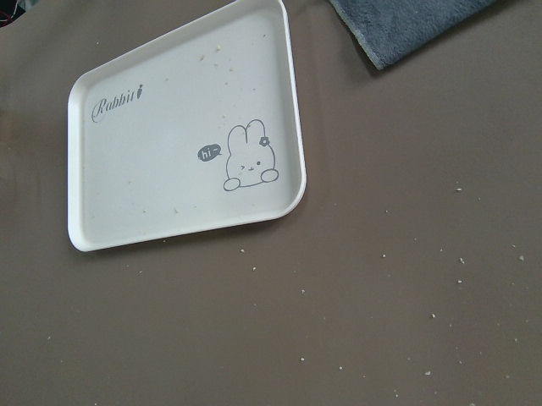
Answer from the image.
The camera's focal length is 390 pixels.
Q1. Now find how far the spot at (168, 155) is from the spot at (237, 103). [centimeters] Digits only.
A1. 10

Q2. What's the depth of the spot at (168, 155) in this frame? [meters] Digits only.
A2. 0.42

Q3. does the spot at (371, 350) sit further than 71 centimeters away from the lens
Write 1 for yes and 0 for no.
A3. 0

